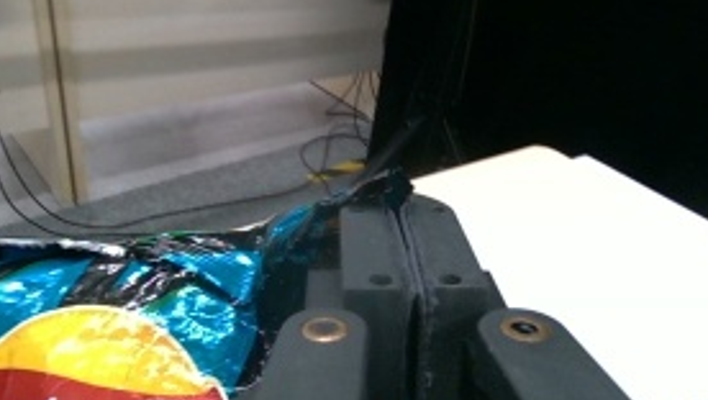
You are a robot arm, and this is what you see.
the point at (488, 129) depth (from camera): 168.2 cm
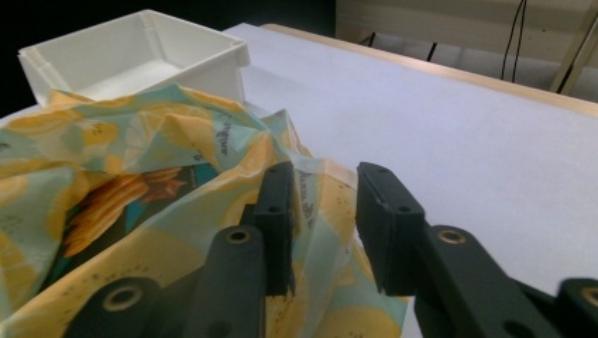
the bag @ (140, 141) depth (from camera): 19.0 cm
